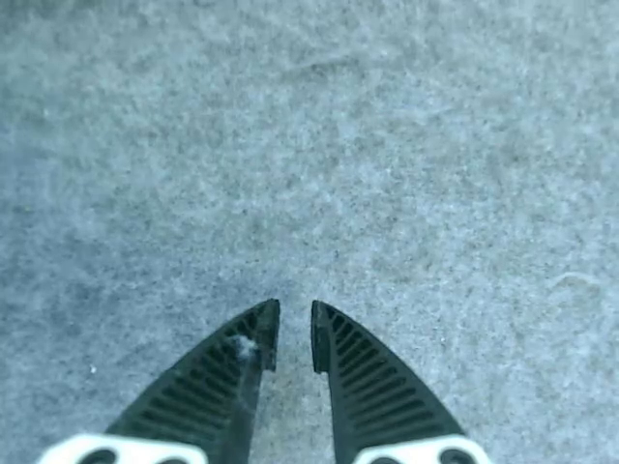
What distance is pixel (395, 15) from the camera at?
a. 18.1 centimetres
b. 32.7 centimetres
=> a. 18.1 centimetres
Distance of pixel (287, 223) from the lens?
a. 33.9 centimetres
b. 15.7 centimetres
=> b. 15.7 centimetres
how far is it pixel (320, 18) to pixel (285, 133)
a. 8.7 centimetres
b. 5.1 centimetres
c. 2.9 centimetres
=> b. 5.1 centimetres
